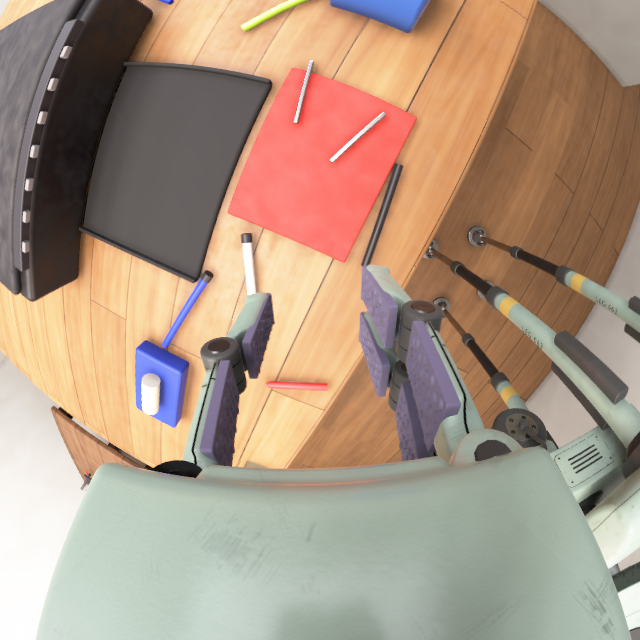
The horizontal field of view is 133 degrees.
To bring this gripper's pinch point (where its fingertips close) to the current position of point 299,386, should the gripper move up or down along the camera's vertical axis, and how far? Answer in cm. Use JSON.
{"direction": "down", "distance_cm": 13.7}

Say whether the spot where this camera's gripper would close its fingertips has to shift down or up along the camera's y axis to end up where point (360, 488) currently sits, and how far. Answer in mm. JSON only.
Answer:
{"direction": "down", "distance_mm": 23}

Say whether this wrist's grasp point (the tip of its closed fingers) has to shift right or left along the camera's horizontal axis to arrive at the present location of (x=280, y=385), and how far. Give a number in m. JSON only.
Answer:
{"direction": "left", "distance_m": 0.082}

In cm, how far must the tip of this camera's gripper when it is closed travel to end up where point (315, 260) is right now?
34.7

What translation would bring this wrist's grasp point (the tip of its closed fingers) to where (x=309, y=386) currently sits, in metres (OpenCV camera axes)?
(-0.021, 0.137, 0.431)

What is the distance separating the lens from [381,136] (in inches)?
14.04

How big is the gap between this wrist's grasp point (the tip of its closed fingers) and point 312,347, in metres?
0.41

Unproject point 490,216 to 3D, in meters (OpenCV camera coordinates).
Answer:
(0.784, -0.476, 1.042)

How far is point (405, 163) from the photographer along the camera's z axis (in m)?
0.38

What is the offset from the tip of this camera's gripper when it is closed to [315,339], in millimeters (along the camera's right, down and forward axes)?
(-7, 36, 397)

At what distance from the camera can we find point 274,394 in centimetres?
59.7

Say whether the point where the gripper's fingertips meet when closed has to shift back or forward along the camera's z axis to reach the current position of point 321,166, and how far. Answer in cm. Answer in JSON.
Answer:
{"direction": "forward", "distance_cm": 25.5}

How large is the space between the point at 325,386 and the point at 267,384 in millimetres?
123

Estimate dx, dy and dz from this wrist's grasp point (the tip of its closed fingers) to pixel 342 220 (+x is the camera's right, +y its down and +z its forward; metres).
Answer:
(0.037, -0.160, 0.291)

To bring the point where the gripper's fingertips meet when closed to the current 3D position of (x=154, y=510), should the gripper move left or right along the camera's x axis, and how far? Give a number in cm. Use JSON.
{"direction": "left", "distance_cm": 2.3}

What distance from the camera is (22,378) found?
125.9 cm

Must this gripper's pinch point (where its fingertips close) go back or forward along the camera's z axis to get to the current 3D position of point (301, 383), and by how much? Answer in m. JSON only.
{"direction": "forward", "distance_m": 0.435}

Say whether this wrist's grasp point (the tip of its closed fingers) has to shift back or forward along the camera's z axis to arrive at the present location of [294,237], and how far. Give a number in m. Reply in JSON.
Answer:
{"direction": "forward", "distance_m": 0.309}
